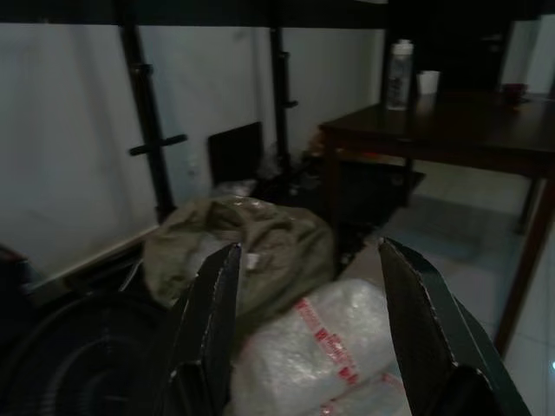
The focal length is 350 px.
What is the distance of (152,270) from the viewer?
85.7cm

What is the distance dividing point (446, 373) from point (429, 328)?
11 millimetres

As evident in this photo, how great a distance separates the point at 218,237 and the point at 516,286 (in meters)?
0.841

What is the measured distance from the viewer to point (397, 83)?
130.1cm

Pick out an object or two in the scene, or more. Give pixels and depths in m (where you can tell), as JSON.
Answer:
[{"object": "bottle", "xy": [398, 74], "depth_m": 1.284}, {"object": "cup", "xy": [427, 81]}]

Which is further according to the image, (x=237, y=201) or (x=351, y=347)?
(x=237, y=201)

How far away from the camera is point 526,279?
0.928 metres

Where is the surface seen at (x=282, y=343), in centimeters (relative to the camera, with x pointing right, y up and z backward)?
(0.2, -34.2, -89.1)

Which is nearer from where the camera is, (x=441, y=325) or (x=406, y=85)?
(x=441, y=325)

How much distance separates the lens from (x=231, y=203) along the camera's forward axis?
3.832ft

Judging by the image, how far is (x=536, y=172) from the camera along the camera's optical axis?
0.829 metres

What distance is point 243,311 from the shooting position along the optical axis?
86.8cm

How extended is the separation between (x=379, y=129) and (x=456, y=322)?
1033 mm

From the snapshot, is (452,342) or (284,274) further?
(284,274)

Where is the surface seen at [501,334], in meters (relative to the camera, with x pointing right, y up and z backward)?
(0.646, -0.373, -1.037)

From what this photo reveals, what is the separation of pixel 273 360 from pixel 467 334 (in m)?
0.857

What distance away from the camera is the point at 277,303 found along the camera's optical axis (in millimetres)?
937

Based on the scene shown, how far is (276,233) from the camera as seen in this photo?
1021mm
